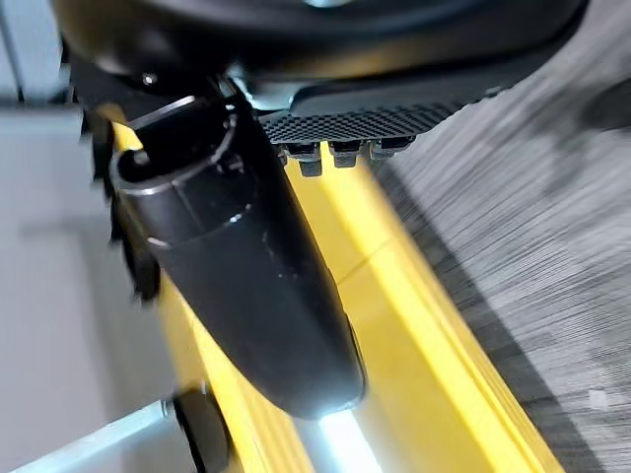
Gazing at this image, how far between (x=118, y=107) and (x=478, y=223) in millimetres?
771

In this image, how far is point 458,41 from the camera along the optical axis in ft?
0.154

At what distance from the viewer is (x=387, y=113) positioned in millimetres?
67

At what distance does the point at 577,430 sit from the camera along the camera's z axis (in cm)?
61.3

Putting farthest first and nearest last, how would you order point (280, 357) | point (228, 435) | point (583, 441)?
point (583, 441), point (228, 435), point (280, 357)

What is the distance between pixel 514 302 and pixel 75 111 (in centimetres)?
136.9

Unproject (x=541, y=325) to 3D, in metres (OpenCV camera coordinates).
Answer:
(0.480, 0.169, 0.633)

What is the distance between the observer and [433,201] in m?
0.778

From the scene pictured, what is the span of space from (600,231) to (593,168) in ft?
0.374

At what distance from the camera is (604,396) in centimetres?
56.7

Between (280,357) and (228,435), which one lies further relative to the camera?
(228,435)

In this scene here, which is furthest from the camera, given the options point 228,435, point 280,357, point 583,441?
point 583,441

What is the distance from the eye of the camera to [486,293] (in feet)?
2.338

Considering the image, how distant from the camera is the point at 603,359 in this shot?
0.559 meters

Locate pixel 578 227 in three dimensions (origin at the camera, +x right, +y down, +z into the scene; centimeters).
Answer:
(49.3, -3.5, 56.0)

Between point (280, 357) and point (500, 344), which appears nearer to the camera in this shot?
point (280, 357)

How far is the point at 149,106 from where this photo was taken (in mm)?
52

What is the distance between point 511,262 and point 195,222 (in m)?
0.759

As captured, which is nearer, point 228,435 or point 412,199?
point 228,435

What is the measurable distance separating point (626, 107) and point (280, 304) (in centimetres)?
70.4

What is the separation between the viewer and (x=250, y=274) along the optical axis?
0.061 meters

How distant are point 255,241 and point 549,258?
28.71 inches

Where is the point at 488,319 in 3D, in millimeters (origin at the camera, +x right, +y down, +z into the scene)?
(417, 178, 721)
